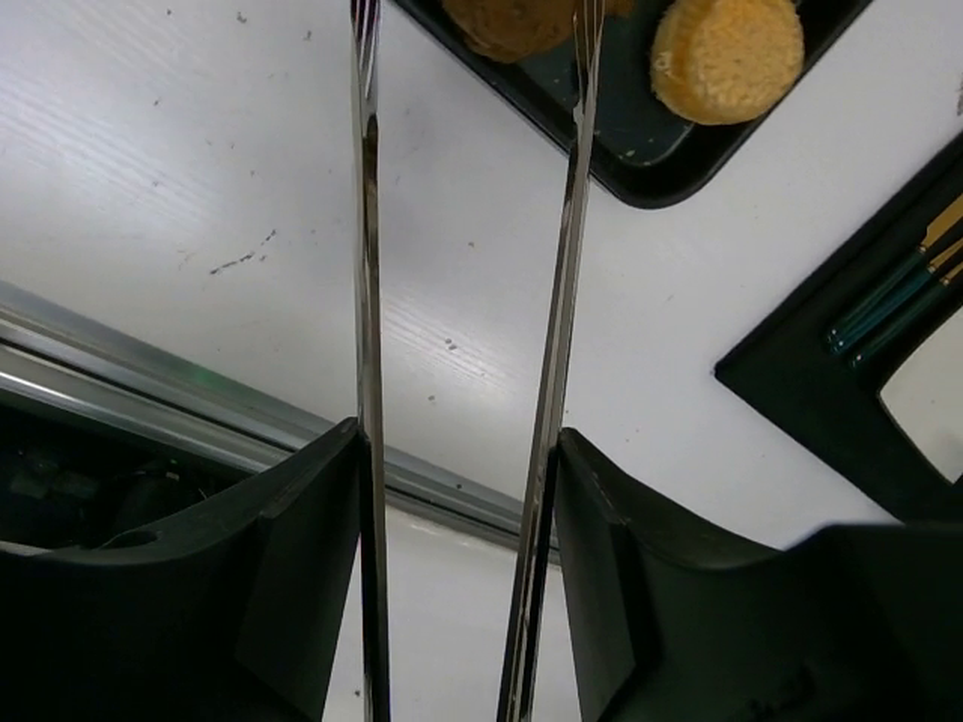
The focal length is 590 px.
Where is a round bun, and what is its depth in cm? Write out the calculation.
Location: (727, 56)
Opposite edges: (652, 62), (802, 62)
Size in the image = 802 − 652 = 150 px
Physical size ≈ 6.6 cm
Distance from the camera = focal length × physical size ÷ size in the image = 590 × 6.6 ÷ 150 = 26.0 cm
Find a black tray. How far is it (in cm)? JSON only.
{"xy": [653, 158], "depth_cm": 31.6}
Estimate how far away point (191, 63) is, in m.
0.240
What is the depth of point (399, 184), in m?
0.291
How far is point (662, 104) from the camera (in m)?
0.300
